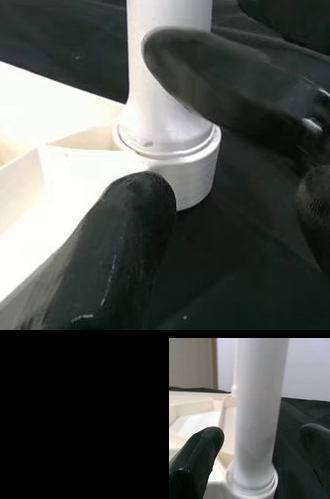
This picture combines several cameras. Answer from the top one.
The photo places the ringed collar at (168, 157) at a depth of 0.190 m.
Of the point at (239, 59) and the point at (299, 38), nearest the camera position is the point at (239, 59).
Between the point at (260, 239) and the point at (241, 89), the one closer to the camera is the point at (241, 89).
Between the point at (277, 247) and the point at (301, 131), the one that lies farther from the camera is the point at (277, 247).
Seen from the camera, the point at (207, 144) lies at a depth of 0.197 m.
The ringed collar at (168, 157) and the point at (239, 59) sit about 0.085 m from each other.
